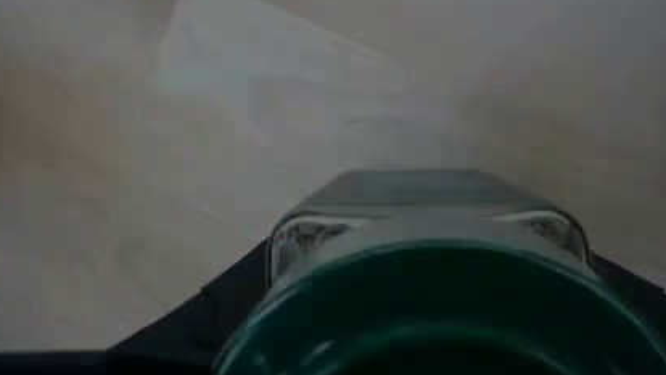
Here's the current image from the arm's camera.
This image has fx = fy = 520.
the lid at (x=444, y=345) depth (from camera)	5 centimeters.
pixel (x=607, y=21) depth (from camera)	13 centimeters.
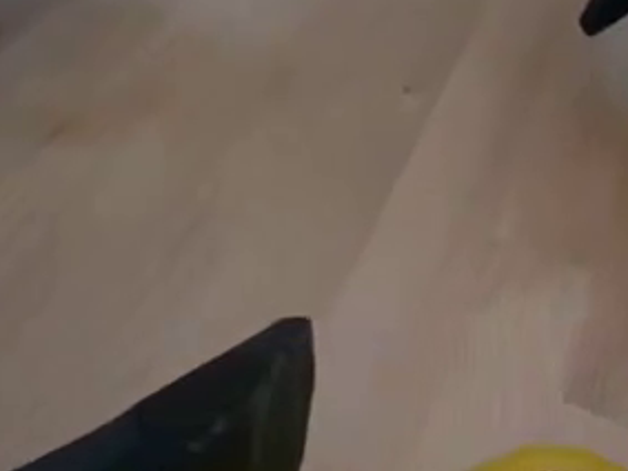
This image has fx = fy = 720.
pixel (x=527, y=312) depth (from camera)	26 centimeters.
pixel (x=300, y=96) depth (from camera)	32 centimeters.
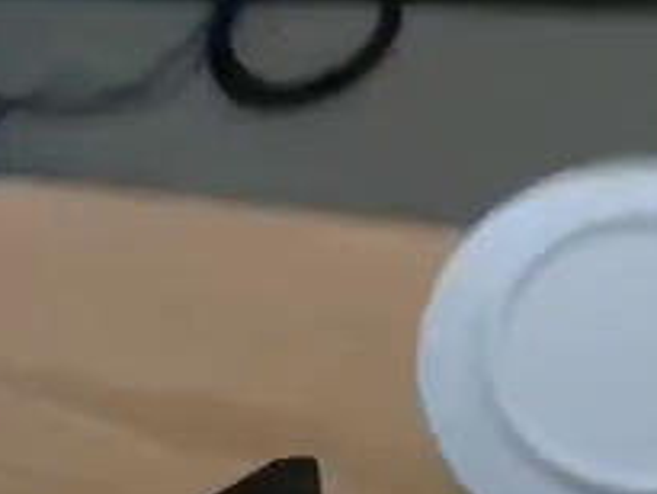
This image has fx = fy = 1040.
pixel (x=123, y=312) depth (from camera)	24 centimeters.
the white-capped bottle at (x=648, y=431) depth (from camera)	10 centimeters.
